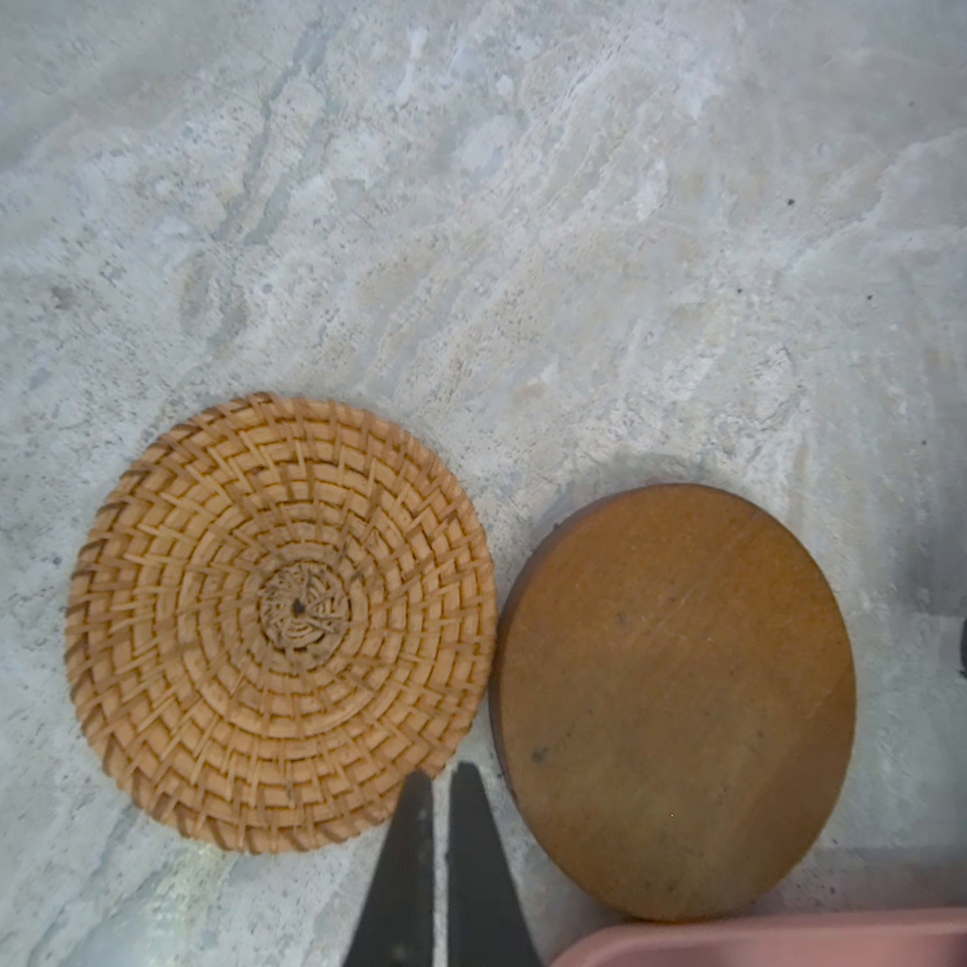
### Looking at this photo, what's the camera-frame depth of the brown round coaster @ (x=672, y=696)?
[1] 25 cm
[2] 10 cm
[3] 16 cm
3

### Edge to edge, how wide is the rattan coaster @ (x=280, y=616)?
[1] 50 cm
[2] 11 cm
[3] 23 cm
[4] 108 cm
2

